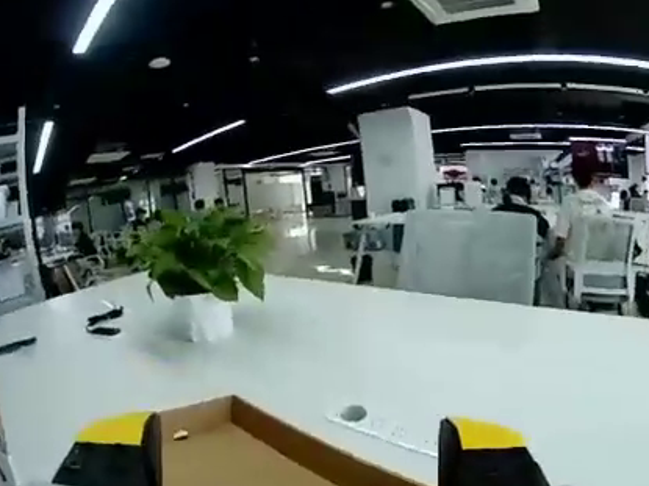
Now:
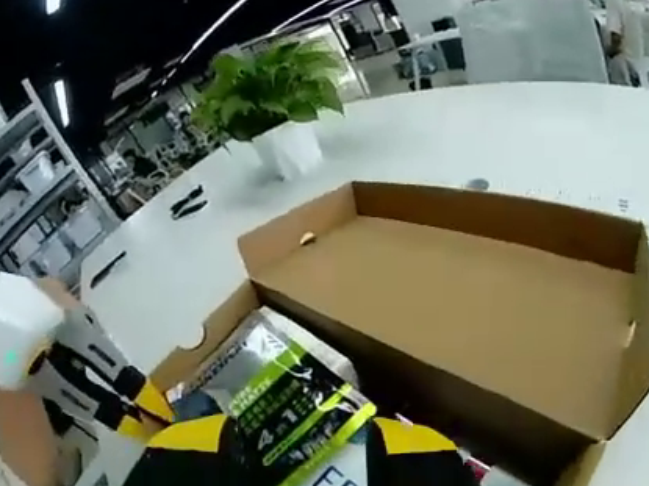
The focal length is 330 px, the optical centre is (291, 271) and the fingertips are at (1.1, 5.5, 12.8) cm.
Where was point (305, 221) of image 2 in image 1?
[183, 419]
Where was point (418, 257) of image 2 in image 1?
[258, 485]
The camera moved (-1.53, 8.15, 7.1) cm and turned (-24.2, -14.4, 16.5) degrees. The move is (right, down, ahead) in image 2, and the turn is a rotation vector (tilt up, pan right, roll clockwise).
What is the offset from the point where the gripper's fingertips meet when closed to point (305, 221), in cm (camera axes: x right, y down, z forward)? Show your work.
Match in image 1: (183, 419)
Lens distortion: too large to triangulate
Depth by eye: about 33.4 cm
Right of the camera: about 1.5 cm
Down from the camera: about -5.2 cm
From the fingertips = (right, down, depth) - fingertips = (1.5, -5.2, 33.4) - (1.1, 5.5, 12.8) = (0.4, -10.7, 20.6) cm
Between the fingers? no
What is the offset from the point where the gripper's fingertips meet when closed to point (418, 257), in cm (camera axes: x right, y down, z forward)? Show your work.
Match in image 1: (258, 485)
Lens distortion: too large to triangulate
Depth by eye: about 25.4 cm
Right of the camera: about 10.3 cm
Down from the camera: about -1.2 cm
From the fingertips = (right, down, depth) - fingertips = (10.3, -1.2, 25.4) - (1.1, 5.5, 12.8) = (9.2, -6.7, 12.6) cm
Between the fingers? no
